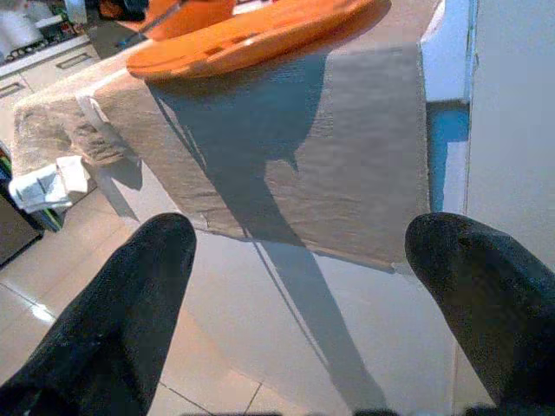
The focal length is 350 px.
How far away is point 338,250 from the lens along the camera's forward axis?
0.36m

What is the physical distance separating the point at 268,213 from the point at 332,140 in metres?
0.14

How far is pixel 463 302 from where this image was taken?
3.16 inches

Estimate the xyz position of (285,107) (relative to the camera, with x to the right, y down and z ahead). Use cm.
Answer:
(0.6, -7.3, 26.6)

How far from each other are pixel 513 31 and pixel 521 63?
1.7 centimetres

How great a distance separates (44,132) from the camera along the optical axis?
1.713 ft

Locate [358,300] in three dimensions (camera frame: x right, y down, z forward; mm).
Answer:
(94, 112, 408)

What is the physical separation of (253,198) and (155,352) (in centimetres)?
30.4

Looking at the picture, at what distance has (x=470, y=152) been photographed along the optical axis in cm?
22.0

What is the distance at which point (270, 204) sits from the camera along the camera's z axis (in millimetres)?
366

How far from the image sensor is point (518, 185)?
217 millimetres

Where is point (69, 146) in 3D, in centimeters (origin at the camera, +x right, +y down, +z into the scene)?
(-30.2, -8.3, 50.9)

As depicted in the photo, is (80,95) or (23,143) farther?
(23,143)

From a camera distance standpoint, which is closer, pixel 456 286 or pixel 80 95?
pixel 456 286

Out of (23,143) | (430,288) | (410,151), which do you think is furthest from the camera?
(23,143)

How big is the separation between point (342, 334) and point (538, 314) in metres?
0.46

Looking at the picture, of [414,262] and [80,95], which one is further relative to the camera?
[80,95]

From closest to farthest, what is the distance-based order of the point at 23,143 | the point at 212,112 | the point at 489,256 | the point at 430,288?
the point at 489,256, the point at 430,288, the point at 212,112, the point at 23,143

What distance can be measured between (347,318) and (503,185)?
0.29 metres

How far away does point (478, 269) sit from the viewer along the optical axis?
74 mm

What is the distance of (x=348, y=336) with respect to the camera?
0.49 metres

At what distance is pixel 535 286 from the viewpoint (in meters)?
0.06

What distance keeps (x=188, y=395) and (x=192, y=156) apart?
71.5 centimetres
